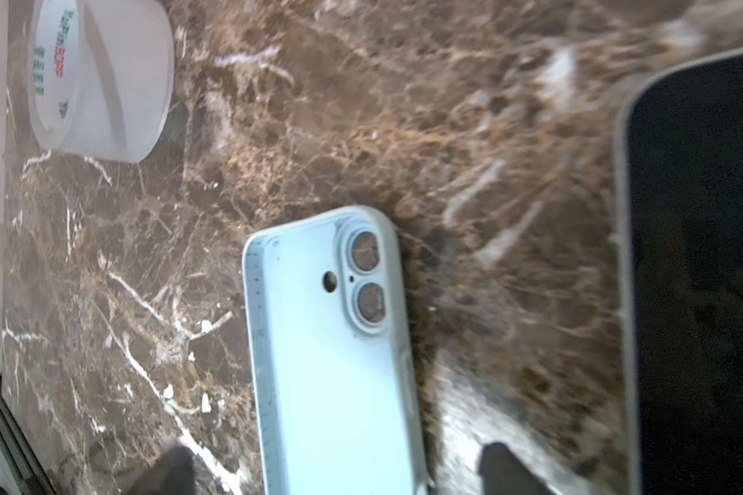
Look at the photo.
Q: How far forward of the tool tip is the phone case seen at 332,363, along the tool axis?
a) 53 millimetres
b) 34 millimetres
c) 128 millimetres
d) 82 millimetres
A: a)
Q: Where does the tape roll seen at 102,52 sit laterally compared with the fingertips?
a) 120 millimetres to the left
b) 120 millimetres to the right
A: a)
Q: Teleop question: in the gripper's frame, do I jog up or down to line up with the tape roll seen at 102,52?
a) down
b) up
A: b)
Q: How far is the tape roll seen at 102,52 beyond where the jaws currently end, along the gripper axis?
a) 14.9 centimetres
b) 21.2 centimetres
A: a)
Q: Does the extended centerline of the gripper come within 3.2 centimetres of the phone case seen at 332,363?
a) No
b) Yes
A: b)
